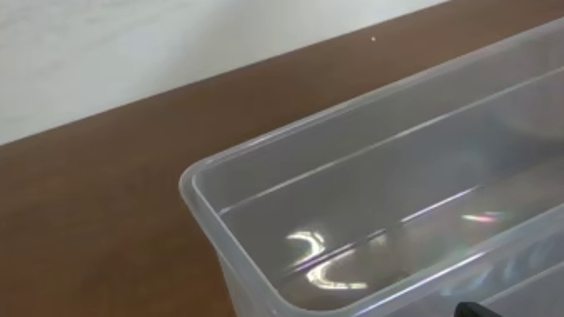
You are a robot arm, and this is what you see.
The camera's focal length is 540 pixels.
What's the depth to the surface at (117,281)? about 14.3 in
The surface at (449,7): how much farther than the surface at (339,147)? about 15.5 in
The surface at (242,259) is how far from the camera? about 8.9 in
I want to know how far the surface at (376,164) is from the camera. about 13.7 in
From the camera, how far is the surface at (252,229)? about 12.6 in
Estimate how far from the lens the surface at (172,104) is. about 23.5 in
